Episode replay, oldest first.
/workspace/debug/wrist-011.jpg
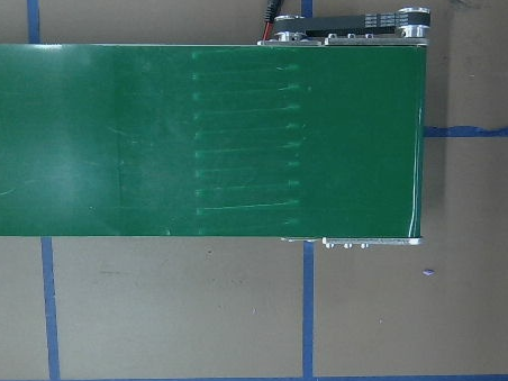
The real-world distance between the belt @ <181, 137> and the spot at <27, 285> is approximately 0.224 m.
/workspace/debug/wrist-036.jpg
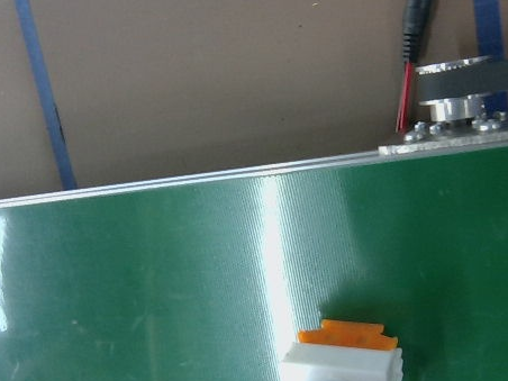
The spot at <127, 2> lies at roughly 0.283 m from the camera.
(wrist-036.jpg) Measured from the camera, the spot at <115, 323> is 0.243 m away.
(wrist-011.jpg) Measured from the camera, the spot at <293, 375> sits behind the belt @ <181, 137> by 0.081 m.
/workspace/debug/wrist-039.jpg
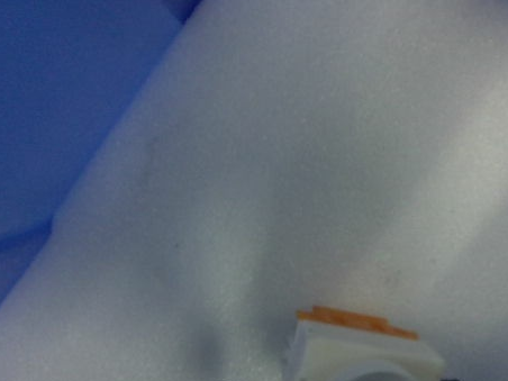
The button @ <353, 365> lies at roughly 0.155 m from the camera.
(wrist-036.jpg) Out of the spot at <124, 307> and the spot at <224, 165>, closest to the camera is the spot at <124, 307>.
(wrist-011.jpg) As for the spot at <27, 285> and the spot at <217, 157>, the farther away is the spot at <27, 285>.
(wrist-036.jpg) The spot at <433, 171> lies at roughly 0.171 m from the camera.
